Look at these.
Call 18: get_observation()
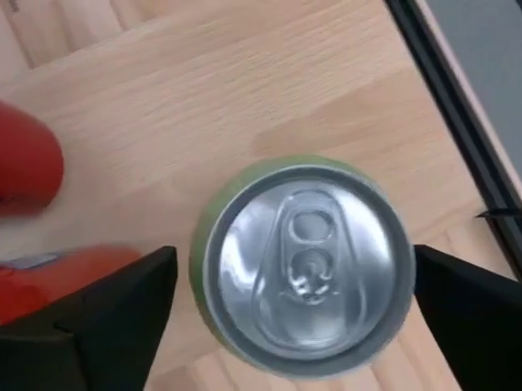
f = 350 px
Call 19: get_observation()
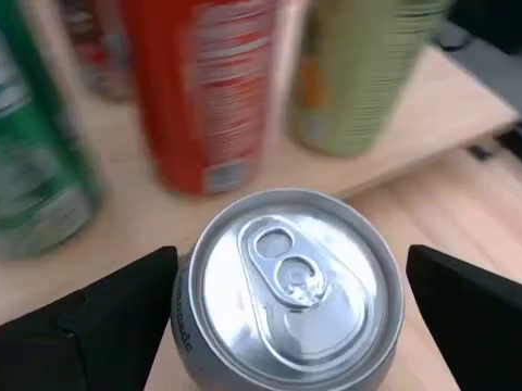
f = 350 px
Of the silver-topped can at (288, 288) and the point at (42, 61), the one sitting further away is the point at (42, 61).
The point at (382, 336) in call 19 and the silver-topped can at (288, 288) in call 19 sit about three centimetres from each other.
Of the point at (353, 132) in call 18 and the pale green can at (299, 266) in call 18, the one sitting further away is the point at (353, 132) in call 18.
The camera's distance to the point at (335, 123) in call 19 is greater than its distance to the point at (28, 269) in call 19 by three centimetres.
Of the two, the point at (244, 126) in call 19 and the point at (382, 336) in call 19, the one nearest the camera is the point at (382, 336) in call 19.
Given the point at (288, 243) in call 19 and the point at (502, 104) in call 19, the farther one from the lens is the point at (502, 104) in call 19.
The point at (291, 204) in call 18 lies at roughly nine centimetres from the camera.
